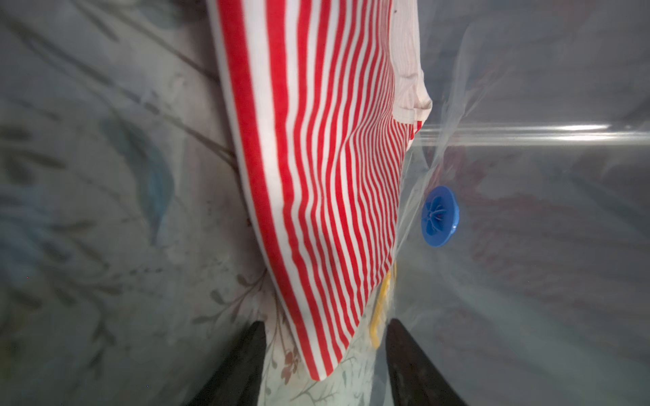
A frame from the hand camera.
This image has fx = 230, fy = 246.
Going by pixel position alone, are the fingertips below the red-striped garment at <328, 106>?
yes

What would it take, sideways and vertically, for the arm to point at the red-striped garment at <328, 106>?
right: 0.1 inches, up: 3.1 inches

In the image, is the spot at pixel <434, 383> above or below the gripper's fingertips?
below

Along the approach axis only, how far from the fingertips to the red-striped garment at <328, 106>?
approx. 1.6 inches

